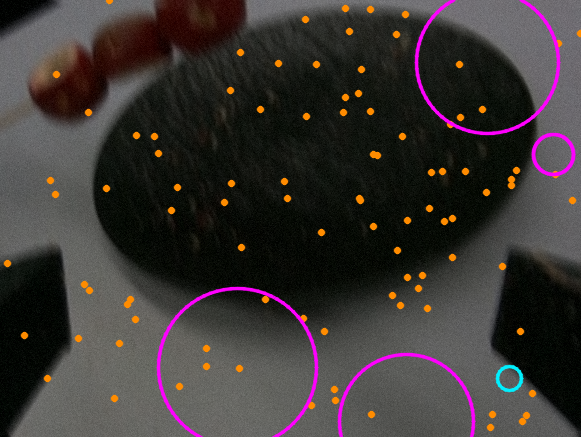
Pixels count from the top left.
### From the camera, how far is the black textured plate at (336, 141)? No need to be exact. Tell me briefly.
Close to 0.22m.

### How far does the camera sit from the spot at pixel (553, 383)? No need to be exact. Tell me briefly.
Approximately 0.08m.

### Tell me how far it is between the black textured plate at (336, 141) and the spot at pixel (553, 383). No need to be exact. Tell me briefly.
0.16m or so.

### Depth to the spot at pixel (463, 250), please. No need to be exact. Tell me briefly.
Estimated at 0.18m.

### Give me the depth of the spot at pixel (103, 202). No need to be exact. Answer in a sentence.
That's 0.20m.

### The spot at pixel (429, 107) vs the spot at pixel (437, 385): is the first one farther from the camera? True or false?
True

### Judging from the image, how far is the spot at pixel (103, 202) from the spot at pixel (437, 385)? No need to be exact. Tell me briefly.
Looks like 0.16m.

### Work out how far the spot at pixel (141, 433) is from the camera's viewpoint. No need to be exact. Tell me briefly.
Roughly 0.15m from the viewpoint.

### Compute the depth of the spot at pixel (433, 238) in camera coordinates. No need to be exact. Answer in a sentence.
That's 0.16m.

